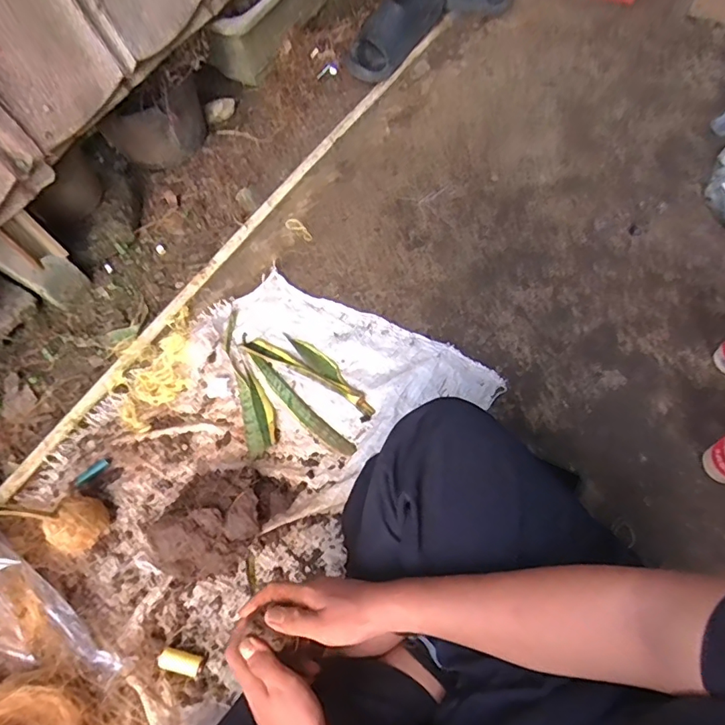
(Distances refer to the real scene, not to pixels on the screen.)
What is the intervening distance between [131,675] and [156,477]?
26.6 cm

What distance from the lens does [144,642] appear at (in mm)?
663

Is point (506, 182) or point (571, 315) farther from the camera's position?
point (506, 182)

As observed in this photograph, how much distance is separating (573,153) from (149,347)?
2.921 ft

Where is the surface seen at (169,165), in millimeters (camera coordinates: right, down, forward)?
(-393, -402, 1030)

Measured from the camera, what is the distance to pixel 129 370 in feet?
2.774

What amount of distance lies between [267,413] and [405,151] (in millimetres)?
613

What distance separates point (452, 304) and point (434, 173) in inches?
12.03

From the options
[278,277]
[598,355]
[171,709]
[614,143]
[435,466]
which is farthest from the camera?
[614,143]

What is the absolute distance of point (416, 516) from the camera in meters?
0.482

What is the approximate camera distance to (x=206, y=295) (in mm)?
922

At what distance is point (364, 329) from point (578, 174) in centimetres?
52.1

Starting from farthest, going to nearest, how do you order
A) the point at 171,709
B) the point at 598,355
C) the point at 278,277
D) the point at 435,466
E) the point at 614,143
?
the point at 614,143, the point at 278,277, the point at 598,355, the point at 171,709, the point at 435,466

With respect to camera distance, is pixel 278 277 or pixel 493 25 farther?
pixel 493 25

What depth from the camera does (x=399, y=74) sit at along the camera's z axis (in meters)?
1.100

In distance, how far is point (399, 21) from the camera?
41.05 inches

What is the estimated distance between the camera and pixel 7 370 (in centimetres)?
88.3

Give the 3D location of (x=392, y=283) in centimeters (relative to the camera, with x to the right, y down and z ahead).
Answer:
(5.6, -14.4, 90.0)

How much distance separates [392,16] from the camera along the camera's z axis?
102.8 centimetres

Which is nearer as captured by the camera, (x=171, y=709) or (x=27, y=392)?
(x=171, y=709)

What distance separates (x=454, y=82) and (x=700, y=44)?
554mm

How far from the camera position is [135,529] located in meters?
0.741

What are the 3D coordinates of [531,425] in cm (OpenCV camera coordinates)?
(26.6, 9.9, 75.8)
